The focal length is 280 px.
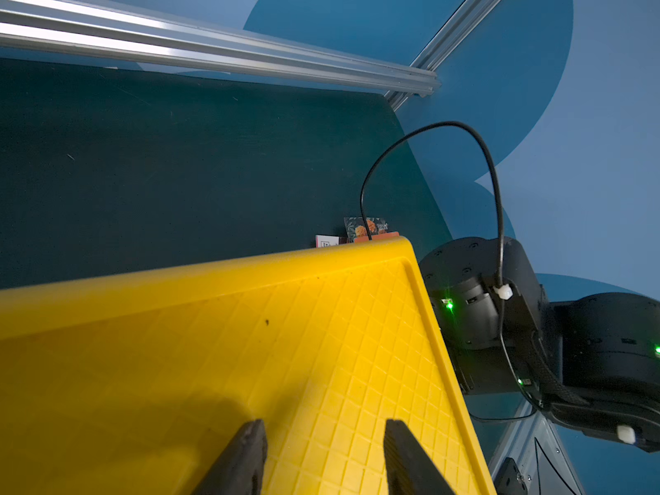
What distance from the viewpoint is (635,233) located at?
1.514 ft

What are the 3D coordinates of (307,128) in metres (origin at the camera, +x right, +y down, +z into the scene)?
(-0.038, -0.177, 0.452)

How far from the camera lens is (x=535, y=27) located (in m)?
0.489

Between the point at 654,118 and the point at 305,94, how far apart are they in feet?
1.701

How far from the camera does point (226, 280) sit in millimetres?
102

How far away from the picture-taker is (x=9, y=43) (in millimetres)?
239

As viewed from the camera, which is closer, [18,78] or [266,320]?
[266,320]

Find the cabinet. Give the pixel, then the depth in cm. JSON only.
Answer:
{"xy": [190, 364], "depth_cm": 9.0}

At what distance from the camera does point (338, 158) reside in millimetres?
471

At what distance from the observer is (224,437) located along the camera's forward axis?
0.290ft

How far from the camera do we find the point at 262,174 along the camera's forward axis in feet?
1.239

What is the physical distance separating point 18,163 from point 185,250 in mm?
148

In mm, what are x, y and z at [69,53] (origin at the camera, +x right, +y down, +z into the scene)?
(-246, -171, 265)

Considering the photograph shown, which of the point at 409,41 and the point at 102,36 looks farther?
the point at 409,41

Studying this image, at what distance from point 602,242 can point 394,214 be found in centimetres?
35.8

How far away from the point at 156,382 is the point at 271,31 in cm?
44.3

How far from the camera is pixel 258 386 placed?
9.9 centimetres

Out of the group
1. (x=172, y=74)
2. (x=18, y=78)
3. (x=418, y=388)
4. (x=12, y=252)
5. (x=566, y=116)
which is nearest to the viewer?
(x=418, y=388)
